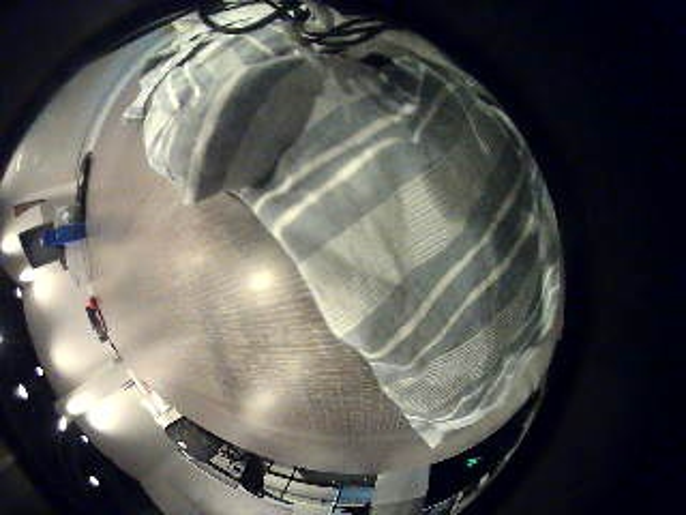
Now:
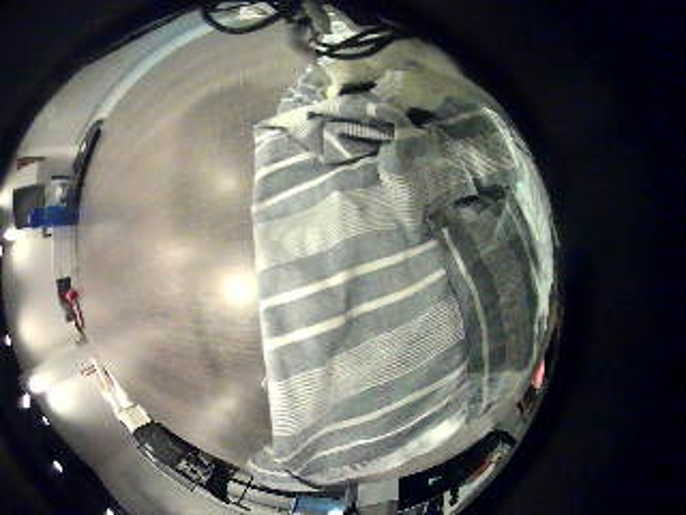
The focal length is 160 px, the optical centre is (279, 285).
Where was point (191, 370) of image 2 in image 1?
[134, 292]
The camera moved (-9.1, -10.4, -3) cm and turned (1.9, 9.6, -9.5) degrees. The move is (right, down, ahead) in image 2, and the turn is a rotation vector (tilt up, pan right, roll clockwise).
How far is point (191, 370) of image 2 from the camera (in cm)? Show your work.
In image 1: (134, 292)
Lens distortion: too large to triangulate
Depth by eye ≈ 14.0 cm
